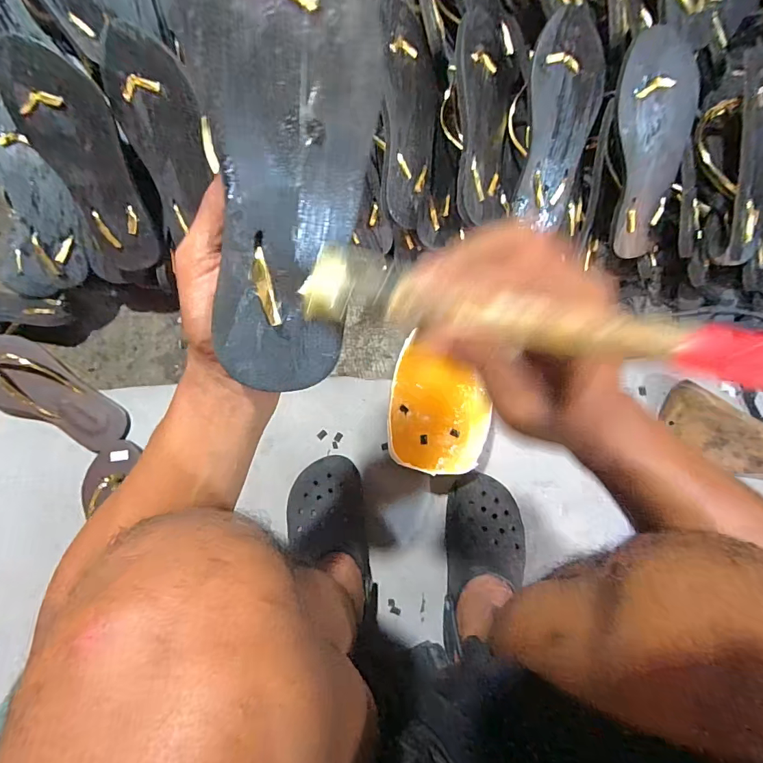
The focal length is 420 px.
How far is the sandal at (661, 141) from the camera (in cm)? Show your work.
Edges: (654, 25), (646, 254)
Physical span ~ 29.0 cm
Span in the image = sqrt((654 - 646)**2 + (254 - 25)**2) = 229 px
Depth = focal length * physical span / span in the image = 420 * 29.0 / 229 = 53.2 cm
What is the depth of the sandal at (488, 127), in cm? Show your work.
Edges: (485, 0), (488, 222)
Physical span ~ 27.1 cm
Span in the image = sqrt((488 - 485)**2 + (222 - 0)**2) = 222 px
Depth = focal length * physical span / span in the image = 420 * 27.1 / 222 = 51.3 cm
